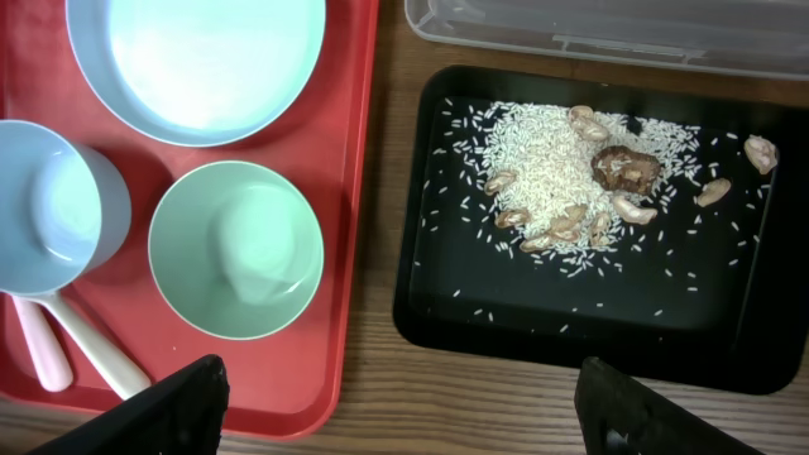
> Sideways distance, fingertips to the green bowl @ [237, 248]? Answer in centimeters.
12.7 cm to the left.
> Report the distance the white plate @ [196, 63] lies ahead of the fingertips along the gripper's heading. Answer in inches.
10.0 in.
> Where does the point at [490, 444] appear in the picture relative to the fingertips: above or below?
Below.
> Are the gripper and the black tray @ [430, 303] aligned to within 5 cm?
No.
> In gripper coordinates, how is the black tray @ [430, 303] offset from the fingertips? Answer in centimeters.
2.1 cm to the right, 11.1 cm down, 18.7 cm forward.
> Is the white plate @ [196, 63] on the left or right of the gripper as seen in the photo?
Left.
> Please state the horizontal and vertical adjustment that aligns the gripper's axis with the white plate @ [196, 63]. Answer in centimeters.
15.4 cm to the left, 5.6 cm up.
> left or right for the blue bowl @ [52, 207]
Left.
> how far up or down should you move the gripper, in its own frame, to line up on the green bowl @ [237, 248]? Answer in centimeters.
7.5 cm down.
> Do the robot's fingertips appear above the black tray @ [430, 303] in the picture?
No.
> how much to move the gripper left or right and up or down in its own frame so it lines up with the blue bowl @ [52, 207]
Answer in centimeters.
27.6 cm to the left, 4.8 cm down.
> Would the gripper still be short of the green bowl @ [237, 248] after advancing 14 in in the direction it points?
No.
